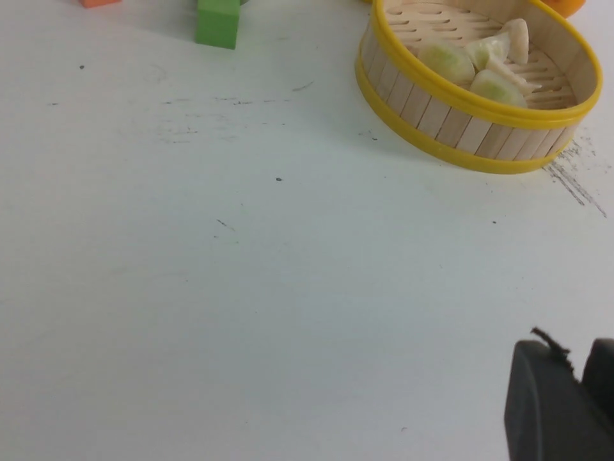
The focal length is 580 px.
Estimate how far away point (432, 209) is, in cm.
46.3
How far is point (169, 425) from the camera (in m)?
0.308
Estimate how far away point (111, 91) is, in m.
0.449
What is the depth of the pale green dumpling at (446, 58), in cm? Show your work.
Actual size ≈ 5.6 cm
Endpoints: (421, 43), (474, 75)
Size in pixels = √((474 − 421)² + (75 − 43)²) = 62 px
Distance from the camera = focal length × actual size / size in pixels = 580 × 5.6 / 62 = 52.4 cm
